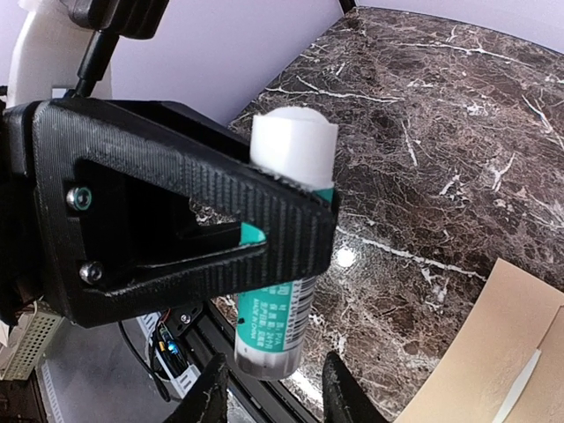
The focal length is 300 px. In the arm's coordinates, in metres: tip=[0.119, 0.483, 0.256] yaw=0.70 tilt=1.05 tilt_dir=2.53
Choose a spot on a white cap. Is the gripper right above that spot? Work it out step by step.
White cap: at (293, 138)
Going straight down, the gripper lands at: (275, 365)
Error right in the picture ≈ 0.028 m
Error up in the picture ≈ 0.044 m
Picture right, in the arm's axes = (cos(yaw), sin(yaw)) = (cos(0.70), sin(0.70)) = (0.765, 0.644)
Picture up, in the arm's axes = (-sin(yaw), cos(yaw)) = (-0.644, 0.765)
Move = error right · picture right + error up · picture up = 0.028 · (0.765, 0.644) + 0.044 · (-0.644, 0.765) = (-0.007, 0.052) m
New position = tip + move = (0.119, 0.483) + (-0.007, 0.052) = (0.112, 0.535) m
Length of the move = √((-0.007)² + 0.052²) = 0.052 m
Lined up (within 0.02 m)? 0.052 ≥ 0.02, so no
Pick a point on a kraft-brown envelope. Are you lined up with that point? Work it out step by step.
Kraft-brown envelope: at (509, 319)
Going straight down, the gripper lands at: (275, 365)
Error right in the picture ≈ 0.159 m
Error up in the picture ≈ 0.021 m
Picture right, in the arm's axes = (cos(yaw), sin(yaw)) = (cos(0.70), sin(0.70)) = (0.765, 0.644)
Picture up, in the arm's axes = (-sin(yaw), cos(yaw)) = (-0.644, 0.765)
Move = error right · picture right + error up · picture up = 0.159 · (0.765, 0.644) + 0.021 · (-0.644, 0.765) = (0.108, 0.118) m
New position = tip + move = (0.119, 0.483) + (0.108, 0.118) = (0.227, 0.601) m
Length of the move = √(0.108² + 0.118²) = 0.160 m
Lined up (within 0.02 m)? 0.160 ≥ 0.02, so no
